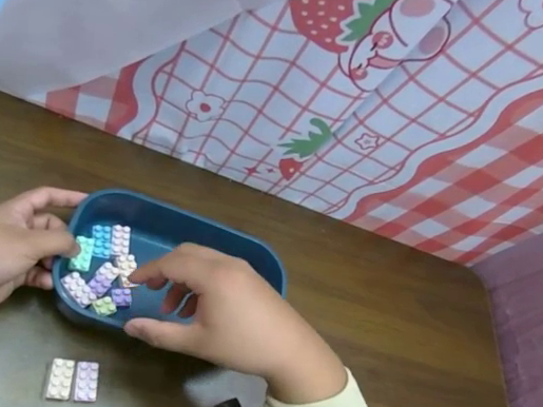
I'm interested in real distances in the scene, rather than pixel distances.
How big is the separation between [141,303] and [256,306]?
0.18 m

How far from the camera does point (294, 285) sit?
654mm

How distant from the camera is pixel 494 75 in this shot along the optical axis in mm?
533

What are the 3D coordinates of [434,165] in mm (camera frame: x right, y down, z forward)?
(193, -49, 654)

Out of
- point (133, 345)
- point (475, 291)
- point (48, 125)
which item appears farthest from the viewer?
point (475, 291)

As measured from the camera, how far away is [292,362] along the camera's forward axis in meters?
0.38

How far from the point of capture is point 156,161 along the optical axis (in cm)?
67.6

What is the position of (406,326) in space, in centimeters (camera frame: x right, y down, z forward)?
(18.2, 18.8, 71.7)

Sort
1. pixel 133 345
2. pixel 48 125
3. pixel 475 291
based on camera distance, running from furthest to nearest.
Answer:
pixel 475 291, pixel 48 125, pixel 133 345

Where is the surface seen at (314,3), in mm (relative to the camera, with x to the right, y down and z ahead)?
(37, -199, 492)

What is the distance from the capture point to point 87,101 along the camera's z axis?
2.019 ft

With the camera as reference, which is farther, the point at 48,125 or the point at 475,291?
the point at 475,291

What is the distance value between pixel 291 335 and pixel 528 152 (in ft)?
1.33

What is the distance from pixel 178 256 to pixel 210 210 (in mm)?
239

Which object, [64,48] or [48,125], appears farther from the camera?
[48,125]

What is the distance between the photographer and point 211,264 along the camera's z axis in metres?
0.40

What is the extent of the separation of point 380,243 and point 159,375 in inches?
16.71

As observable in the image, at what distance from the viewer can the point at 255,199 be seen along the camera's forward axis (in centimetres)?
72.6

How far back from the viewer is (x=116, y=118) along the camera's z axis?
2.088 ft

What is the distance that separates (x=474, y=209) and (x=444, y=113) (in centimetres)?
21.1

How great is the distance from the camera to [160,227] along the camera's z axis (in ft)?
1.92

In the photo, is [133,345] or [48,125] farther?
[48,125]

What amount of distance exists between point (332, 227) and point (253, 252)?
0.20 meters
